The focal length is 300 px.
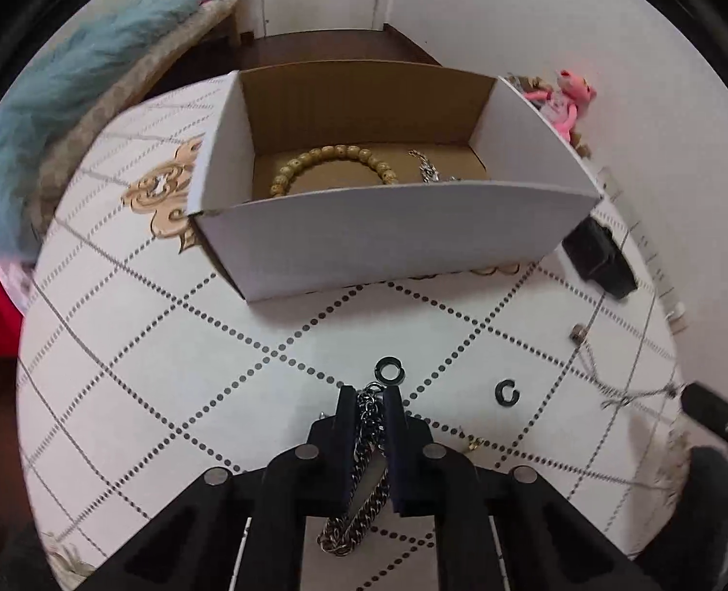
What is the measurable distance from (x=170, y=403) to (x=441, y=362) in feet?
0.452

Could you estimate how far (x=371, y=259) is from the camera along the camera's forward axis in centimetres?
13.1

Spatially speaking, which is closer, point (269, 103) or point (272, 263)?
point (272, 263)

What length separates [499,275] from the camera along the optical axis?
165 millimetres

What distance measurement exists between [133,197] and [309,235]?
18.2 centimetres

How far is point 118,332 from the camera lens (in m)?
0.128

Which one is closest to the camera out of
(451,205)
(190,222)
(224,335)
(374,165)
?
(190,222)

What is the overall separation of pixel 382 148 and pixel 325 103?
0.182ft

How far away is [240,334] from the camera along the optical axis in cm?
13.6

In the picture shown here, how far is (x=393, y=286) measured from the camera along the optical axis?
155 millimetres

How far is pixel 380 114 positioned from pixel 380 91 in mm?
19

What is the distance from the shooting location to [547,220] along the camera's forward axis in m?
0.124

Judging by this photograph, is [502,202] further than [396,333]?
No

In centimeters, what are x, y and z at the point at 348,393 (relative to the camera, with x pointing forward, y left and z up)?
(11.2, 0.6, -3.8)

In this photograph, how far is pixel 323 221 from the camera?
98 mm

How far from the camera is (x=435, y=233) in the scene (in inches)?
4.73

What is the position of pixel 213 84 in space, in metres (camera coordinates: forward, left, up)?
(0.251, 0.177, 0.254)

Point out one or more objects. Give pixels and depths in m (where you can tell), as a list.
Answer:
- wooden bead bracelet [334,165]
- thick silver chain [371,507]
- open white cardboard box [389,230]: 0.112 m
